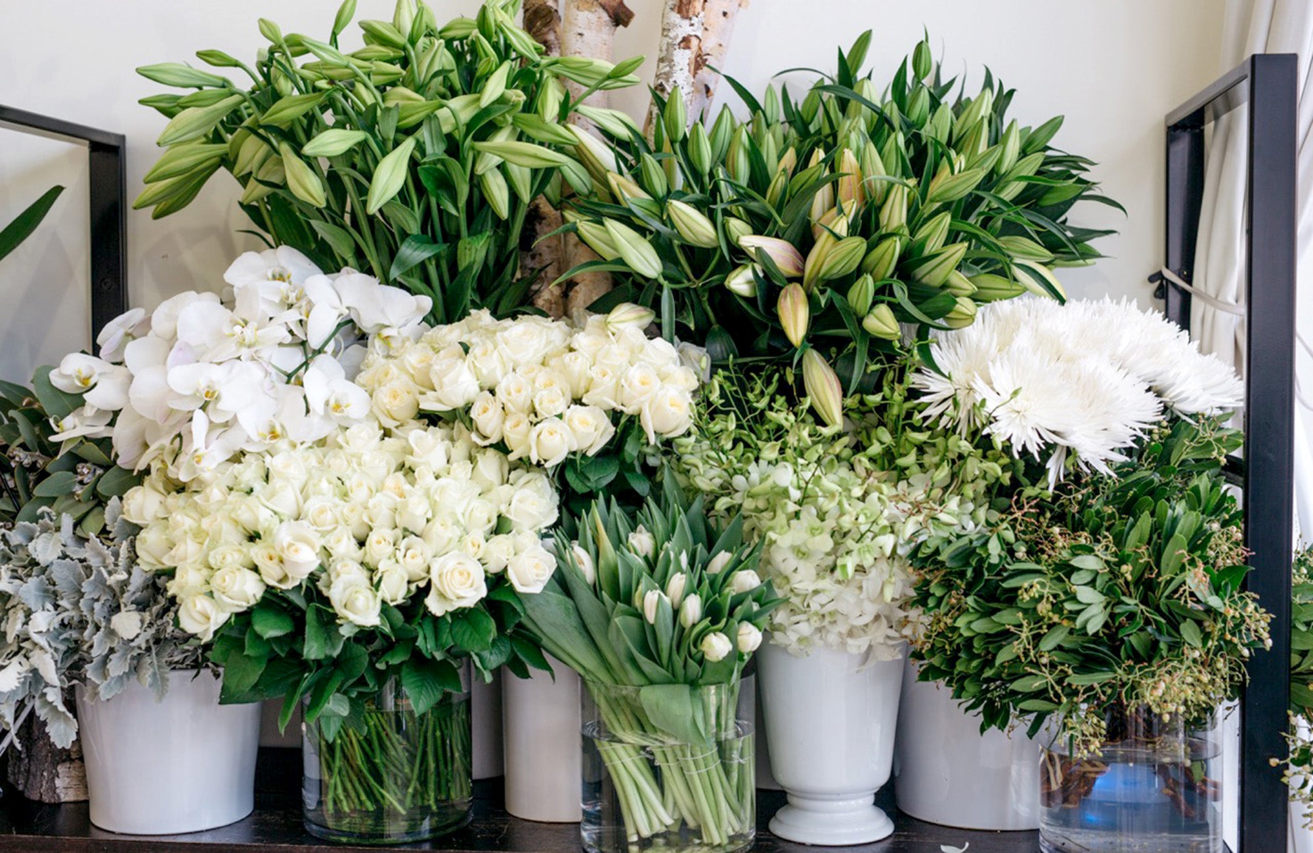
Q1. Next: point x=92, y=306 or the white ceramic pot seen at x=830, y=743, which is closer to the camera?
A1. the white ceramic pot seen at x=830, y=743

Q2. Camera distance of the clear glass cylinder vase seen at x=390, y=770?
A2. 1.39 m

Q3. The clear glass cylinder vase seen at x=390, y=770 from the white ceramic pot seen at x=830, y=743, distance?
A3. 0.38 m

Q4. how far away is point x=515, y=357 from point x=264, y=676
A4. 0.33 m

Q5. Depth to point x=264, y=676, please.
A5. 1.31 m

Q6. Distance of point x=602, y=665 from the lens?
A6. 1.35 m

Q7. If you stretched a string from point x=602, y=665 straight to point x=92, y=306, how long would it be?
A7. 0.78 m

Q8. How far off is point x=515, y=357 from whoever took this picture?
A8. 1.36 m

